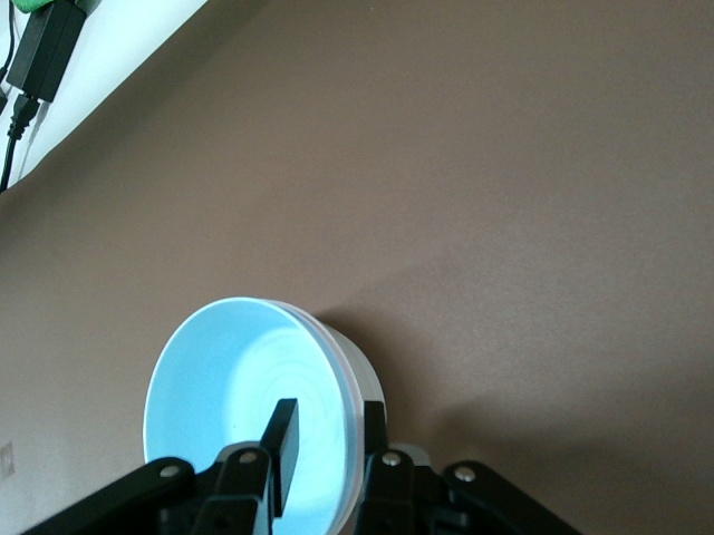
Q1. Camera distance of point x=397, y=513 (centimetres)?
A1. I'd say 9.0 cm.

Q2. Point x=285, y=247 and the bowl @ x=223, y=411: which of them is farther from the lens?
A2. Point x=285, y=247 is the farther one.

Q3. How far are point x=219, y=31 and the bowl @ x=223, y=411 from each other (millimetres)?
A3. Just about 294 mm.

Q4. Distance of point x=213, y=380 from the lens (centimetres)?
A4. It's about 23.6 cm away.

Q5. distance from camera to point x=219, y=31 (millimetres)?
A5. Roughly 346 mm from the viewpoint.

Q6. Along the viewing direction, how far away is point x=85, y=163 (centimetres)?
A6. About 41.0 cm from the camera.

